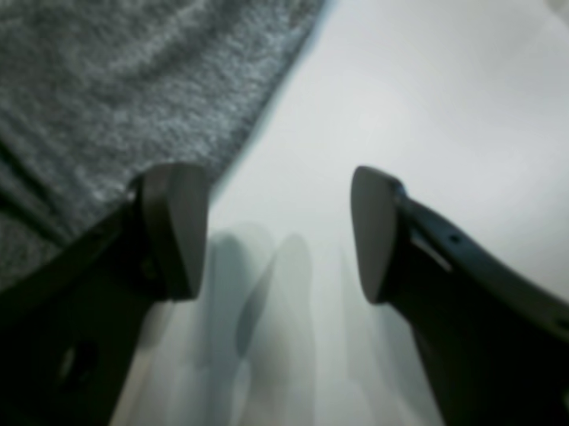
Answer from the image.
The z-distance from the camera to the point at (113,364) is 73 millimeters.
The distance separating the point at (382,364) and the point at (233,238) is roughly 79 millimeters.
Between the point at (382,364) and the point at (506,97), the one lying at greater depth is the point at (506,97).
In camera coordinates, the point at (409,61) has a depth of 169 millimeters.
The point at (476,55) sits 179 millimeters from the camera.
